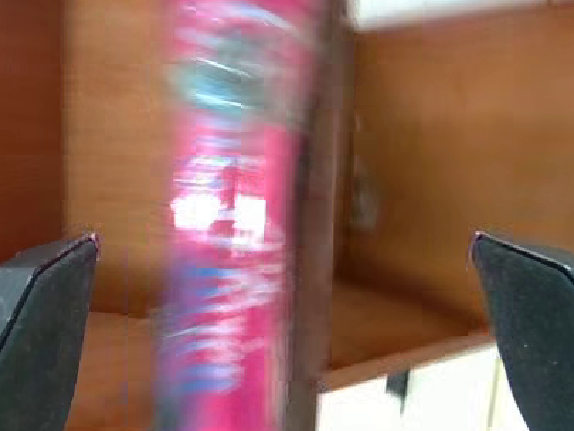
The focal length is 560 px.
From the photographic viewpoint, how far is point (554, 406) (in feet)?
0.277

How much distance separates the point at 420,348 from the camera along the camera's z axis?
271 millimetres

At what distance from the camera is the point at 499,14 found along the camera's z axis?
0.303m

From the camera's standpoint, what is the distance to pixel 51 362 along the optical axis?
78 millimetres

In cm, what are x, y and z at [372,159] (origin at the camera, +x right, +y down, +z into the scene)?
(5.6, -3.7, 37.8)

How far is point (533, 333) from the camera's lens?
9.0cm

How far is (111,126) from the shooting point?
0.900ft

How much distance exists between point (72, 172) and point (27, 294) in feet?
0.720

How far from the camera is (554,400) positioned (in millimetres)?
84

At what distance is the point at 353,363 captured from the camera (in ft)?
0.812

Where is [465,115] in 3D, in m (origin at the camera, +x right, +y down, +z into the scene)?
(0.100, -0.056, 0.322)

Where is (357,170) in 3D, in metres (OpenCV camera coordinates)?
(0.048, -0.030, 0.387)

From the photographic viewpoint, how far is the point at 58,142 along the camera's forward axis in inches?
10.48

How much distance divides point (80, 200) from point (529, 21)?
24.4 cm
